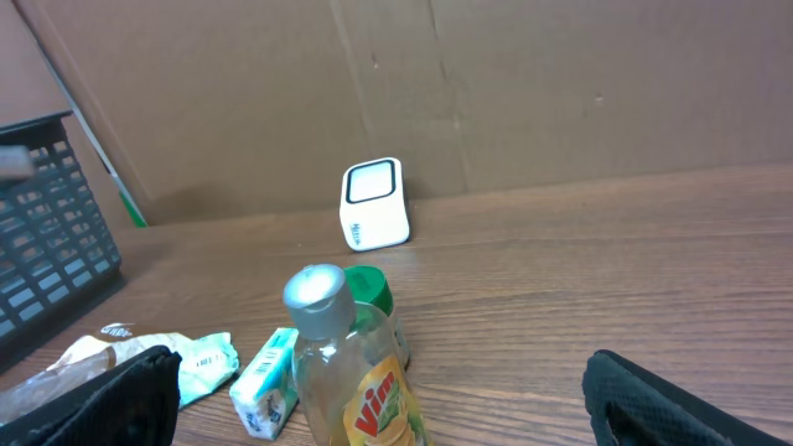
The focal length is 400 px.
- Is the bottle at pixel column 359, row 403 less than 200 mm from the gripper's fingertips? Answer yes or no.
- yes
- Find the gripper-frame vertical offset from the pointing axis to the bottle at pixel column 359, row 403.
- down by 92 mm
